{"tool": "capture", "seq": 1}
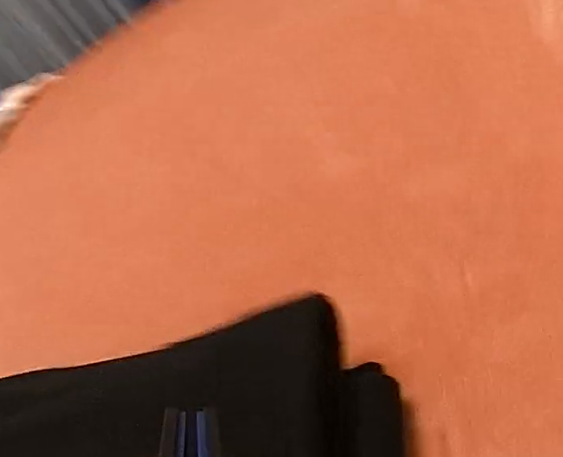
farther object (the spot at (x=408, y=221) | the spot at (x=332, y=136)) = the spot at (x=332, y=136)
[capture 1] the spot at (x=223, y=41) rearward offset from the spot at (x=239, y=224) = 0.324 meters
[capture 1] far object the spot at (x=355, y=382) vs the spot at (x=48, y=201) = the spot at (x=48, y=201)
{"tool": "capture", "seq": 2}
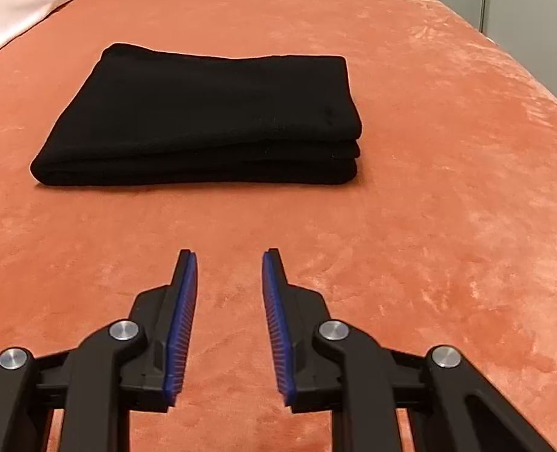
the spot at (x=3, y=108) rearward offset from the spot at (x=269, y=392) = 0.240 meters
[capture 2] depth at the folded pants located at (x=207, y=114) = 0.320 meters
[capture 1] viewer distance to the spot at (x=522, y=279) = 0.190 meters
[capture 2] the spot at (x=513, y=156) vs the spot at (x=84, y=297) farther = the spot at (x=513, y=156)
